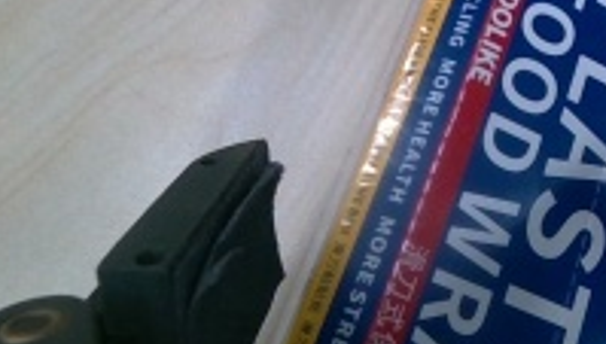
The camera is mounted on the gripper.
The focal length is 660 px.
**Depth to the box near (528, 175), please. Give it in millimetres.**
around 99 mm

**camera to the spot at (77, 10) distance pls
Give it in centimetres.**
around 16.3 cm

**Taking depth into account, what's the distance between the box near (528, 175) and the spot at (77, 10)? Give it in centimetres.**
around 11.5 cm

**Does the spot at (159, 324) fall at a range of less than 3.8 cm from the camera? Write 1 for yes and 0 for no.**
0

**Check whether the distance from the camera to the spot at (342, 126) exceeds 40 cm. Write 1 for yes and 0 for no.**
0

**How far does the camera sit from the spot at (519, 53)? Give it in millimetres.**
around 102 mm

